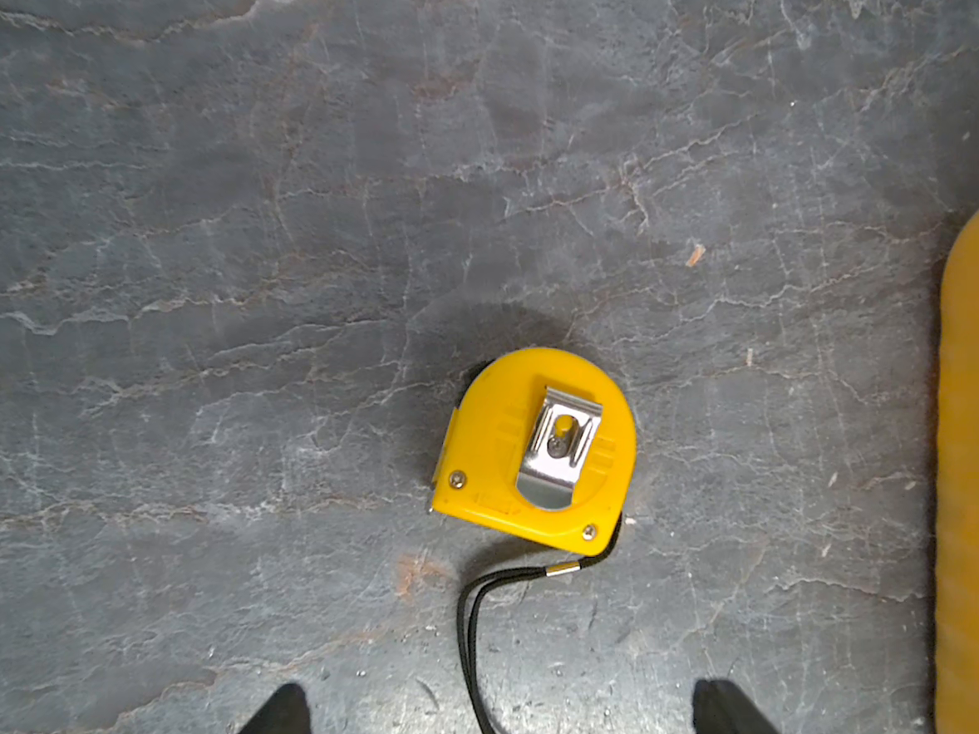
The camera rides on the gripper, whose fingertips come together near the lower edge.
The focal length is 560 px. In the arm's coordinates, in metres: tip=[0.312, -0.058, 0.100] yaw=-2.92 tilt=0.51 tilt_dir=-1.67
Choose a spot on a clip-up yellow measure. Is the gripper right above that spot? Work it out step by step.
Clip-up yellow measure: at (541, 441)
Going straight down, the gripper lands at: (447, 573)
Offset right in the image ≈ 0.025 m
Offset up in the image ≈ 0.042 m
Image right, in the arm's axes = (cos(yaw), sin(yaw)) = (cos(-2.92), sin(-2.92)) = (-0.976, -0.220)
Image up, in the arm's axes = (-sin(yaw), cos(yaw)) = (0.220, -0.976)
Move = offset right * image right + offset up * image up = 0.025 * (-0.976, -0.220) + 0.042 * (0.220, -0.976) = (-0.015, -0.046) m
Goal = tip + move = (0.312, -0.058) + (-0.015, -0.046) = (0.297, -0.104) m
Distance to move = sqrt((-0.015)^2 + (-0.046)^2) = 0.048 m
Lined up (within 0.02 m)? 0.048 >= 0.02, so no
